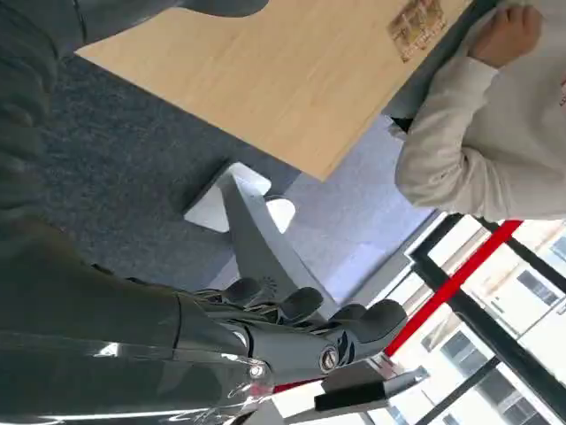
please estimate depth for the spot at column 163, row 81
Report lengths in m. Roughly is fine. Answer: I'd say 0.39 m.
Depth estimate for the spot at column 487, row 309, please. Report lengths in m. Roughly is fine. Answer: 3.18 m.
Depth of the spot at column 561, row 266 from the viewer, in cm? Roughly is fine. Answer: 290 cm, roughly.
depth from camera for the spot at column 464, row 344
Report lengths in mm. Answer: 3235 mm.
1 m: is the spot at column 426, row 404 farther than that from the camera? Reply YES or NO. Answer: YES.
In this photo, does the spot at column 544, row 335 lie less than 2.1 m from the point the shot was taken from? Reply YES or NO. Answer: NO.
